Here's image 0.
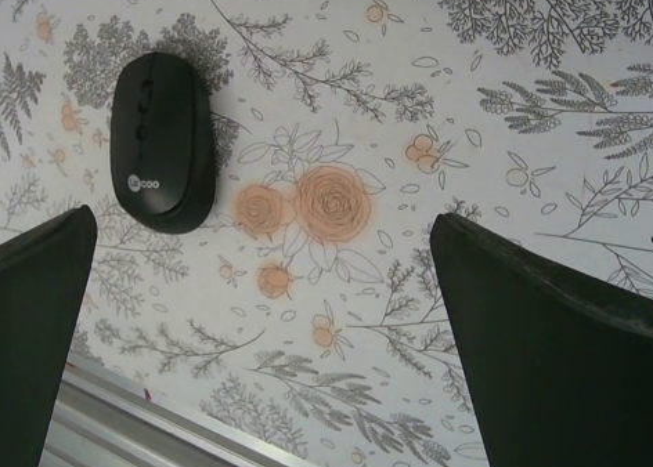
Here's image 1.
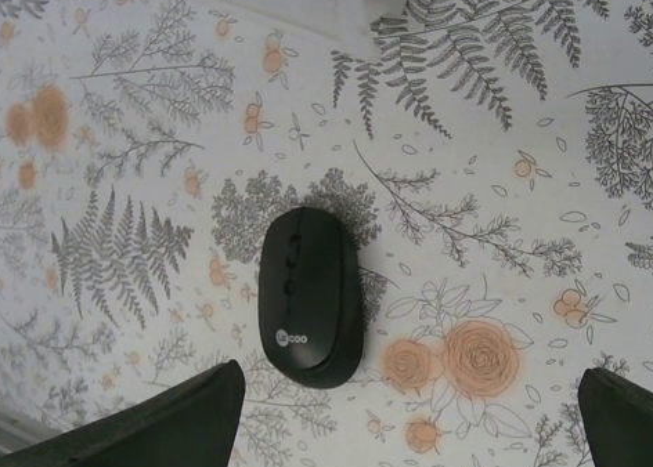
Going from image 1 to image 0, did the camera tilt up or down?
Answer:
down
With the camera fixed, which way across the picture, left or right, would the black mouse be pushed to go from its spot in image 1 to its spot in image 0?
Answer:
left
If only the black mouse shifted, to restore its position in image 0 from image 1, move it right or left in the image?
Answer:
left
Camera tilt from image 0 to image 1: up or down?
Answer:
up
